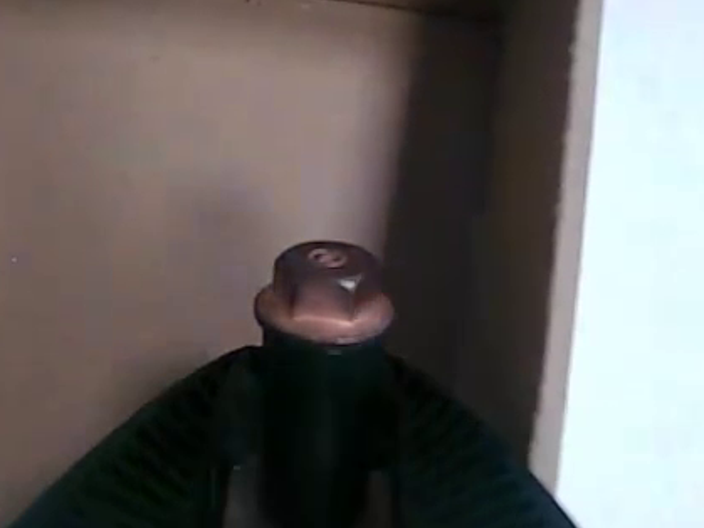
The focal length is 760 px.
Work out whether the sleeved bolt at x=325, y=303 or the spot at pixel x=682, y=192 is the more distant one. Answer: spot at pixel x=682, y=192
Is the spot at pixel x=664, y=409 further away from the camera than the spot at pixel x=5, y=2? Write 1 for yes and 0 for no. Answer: 0
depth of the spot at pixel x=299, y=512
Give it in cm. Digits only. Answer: 12.8
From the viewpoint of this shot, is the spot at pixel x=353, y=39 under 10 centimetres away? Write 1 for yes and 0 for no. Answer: 0
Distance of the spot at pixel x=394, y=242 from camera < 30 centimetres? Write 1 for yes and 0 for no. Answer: 1
